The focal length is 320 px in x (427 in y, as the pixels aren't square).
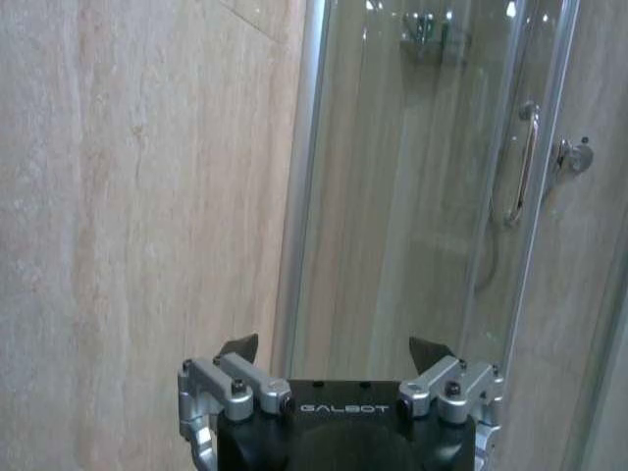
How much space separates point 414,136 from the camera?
0.586 meters

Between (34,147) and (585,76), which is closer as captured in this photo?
(34,147)

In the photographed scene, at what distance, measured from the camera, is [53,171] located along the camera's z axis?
0.318m

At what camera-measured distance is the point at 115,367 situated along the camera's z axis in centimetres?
41.1

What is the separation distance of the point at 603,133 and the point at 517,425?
86.9 cm

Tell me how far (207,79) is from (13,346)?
0.326m

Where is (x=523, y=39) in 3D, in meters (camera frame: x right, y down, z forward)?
(0.326, -0.237, 0.504)

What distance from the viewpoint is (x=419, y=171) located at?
586 mm

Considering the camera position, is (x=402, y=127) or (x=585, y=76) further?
(x=585, y=76)

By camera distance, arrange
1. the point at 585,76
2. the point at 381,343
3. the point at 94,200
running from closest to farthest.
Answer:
the point at 94,200 → the point at 381,343 → the point at 585,76

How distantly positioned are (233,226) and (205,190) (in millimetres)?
80

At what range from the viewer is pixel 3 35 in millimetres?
274

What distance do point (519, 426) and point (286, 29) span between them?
137.9cm

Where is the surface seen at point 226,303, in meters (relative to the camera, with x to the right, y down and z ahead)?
(-0.167, 0.088, 0.577)

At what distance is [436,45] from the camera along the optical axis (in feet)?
1.843

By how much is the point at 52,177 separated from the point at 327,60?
50.0 cm

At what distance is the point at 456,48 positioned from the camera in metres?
0.546

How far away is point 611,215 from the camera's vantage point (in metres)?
1.093

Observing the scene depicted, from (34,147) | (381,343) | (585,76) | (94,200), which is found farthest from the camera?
(585,76)

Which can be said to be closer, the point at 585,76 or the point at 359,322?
the point at 359,322

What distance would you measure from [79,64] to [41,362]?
23.9cm

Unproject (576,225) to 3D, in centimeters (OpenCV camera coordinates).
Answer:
(93.2, -3.6, 114.4)

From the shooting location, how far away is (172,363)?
49.1 centimetres
